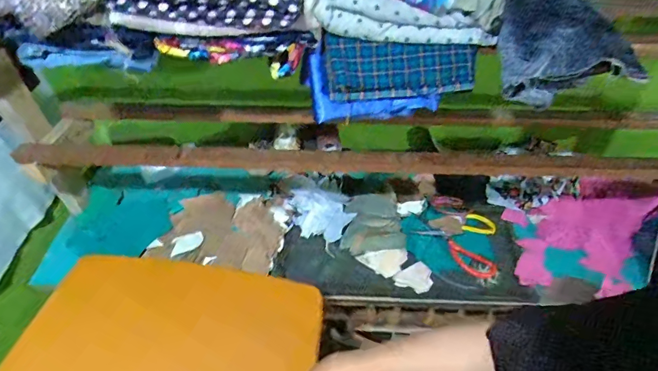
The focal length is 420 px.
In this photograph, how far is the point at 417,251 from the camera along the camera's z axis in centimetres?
90.8

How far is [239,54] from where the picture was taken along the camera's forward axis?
0.586 metres

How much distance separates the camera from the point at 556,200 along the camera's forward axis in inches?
38.48

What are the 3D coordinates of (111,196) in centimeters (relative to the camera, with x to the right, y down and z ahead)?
(-54.6, 2.7, 105.4)

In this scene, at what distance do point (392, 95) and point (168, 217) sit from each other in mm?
649

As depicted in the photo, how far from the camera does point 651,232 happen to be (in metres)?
0.890

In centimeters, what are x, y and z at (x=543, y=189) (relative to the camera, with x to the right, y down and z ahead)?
(50.5, 1.1, 99.1)

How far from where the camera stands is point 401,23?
57.5cm

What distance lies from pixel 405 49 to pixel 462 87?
9.8 cm

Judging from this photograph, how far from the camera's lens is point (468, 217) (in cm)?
97.4

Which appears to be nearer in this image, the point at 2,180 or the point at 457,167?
the point at 457,167

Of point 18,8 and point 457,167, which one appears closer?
point 18,8

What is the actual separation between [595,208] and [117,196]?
113.7 centimetres

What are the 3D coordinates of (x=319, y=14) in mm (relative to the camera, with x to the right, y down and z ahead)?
(-12, -231, 568)

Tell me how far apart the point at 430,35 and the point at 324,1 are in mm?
152

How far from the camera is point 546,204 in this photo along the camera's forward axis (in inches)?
37.99

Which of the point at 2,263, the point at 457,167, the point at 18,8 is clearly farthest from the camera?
the point at 2,263

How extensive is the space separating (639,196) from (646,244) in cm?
11.0

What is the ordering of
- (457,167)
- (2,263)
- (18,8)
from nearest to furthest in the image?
(18,8), (457,167), (2,263)

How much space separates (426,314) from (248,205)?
0.514 meters

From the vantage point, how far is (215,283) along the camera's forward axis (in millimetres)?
753

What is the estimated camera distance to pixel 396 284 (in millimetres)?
883
